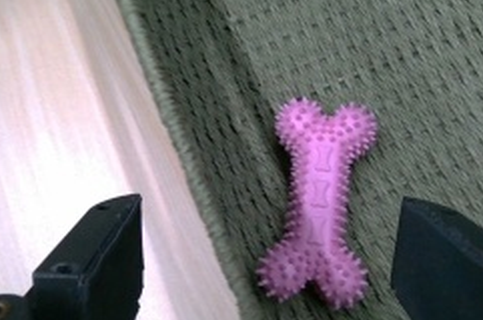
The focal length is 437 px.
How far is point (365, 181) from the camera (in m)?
0.265
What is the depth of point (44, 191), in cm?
29.2
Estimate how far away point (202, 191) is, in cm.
15.2
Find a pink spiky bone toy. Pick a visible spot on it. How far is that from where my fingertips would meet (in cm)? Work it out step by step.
Where the fingertips would meet: at (260, 216), depth ≈ 11.2 cm
Pink spiky bone toy: at (322, 200), depth ≈ 23.5 cm
Forward = object depth - fingertip depth = 23.5 - 11.2 = 12.3 cm
Right of the fingertips ≈ 4.3 cm
Down from the fingertips ≈ -0.1 cm
Straight-line distance = √(forward² + right² + down²) = √(12.3² + 4.3² + (-0.1)²) = 13.0 cm
